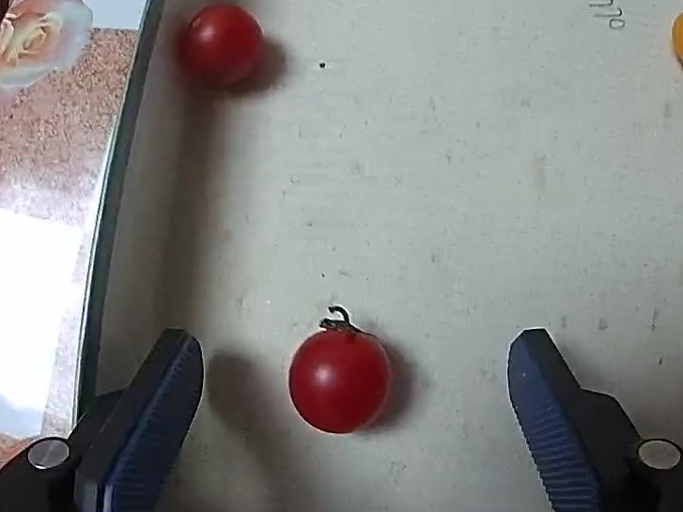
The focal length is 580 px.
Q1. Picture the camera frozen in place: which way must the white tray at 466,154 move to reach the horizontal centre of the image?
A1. left

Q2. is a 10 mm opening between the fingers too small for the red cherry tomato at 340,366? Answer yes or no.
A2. Yes.

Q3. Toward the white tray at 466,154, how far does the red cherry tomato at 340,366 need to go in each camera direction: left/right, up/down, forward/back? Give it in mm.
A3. right by 31; up by 44; forward by 34

